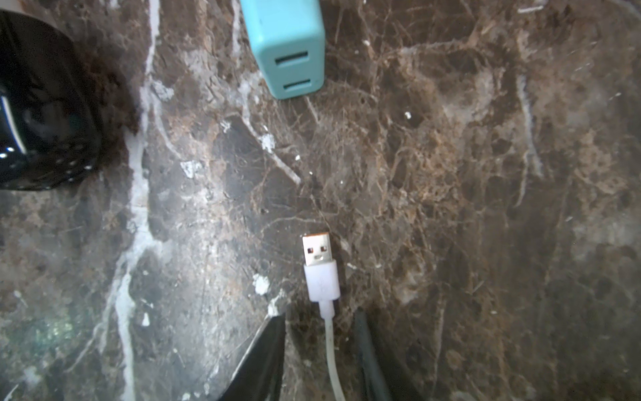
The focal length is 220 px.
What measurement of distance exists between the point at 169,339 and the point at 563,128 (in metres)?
0.21

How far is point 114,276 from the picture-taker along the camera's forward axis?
0.11 metres

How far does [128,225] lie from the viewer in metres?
0.11

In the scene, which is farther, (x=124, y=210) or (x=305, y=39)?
(x=124, y=210)

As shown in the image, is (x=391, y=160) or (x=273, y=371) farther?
(x=391, y=160)

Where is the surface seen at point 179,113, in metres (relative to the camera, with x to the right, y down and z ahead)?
(-0.070, -0.040, 0.112)

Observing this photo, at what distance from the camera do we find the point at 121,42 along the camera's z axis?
0.374ft

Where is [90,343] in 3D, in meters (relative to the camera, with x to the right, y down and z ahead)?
(-0.111, 0.064, 0.108)

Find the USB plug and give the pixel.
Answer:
(319, 264)

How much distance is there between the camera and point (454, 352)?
10.6 centimetres

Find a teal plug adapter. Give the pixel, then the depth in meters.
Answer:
[287, 45], 0.077 meters

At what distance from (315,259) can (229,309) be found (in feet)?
0.16

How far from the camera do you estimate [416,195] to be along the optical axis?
0.11 metres

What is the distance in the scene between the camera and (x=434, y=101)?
111 millimetres

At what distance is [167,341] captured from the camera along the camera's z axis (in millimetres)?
107

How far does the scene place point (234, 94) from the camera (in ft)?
0.37

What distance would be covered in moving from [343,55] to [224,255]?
10.9 centimetres

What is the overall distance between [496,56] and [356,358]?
0.505 ft
